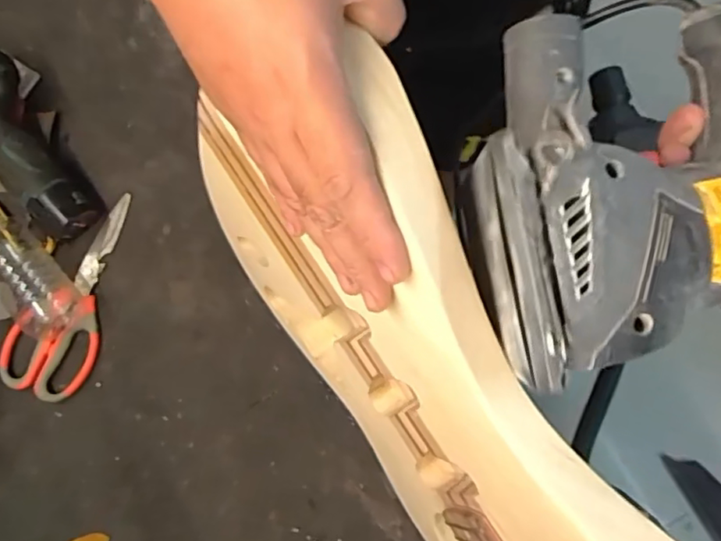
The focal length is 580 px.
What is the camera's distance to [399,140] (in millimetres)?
255

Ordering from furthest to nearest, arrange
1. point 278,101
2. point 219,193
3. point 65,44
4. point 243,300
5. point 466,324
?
point 65,44
point 243,300
point 219,193
point 466,324
point 278,101

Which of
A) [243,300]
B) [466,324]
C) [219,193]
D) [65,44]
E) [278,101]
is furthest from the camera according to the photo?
[65,44]

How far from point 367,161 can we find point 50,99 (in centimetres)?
49.4

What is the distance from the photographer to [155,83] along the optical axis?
599 millimetres

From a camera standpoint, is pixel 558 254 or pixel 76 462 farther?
pixel 76 462

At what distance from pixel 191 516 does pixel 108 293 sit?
22.0cm

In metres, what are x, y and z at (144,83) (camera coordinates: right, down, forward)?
(-0.223, -0.192, 0.600)

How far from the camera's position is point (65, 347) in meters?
0.530

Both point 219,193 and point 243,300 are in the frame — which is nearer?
point 219,193

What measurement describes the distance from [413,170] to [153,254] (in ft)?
1.245

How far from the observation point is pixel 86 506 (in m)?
0.495

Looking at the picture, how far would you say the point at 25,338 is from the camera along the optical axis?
53.4 cm

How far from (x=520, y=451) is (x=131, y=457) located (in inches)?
15.00

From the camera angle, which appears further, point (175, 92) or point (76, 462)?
point (175, 92)

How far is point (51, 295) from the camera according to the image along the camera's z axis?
20.79 inches

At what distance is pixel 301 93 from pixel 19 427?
46.2 centimetres

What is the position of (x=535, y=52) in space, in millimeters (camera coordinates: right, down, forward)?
(83, -103, 284)

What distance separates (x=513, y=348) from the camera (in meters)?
0.265

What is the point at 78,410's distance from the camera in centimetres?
52.5

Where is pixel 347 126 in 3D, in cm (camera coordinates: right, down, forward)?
(-0.5, -5.8, 23.8)

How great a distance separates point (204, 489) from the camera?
0.507 metres

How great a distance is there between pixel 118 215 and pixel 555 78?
438 millimetres
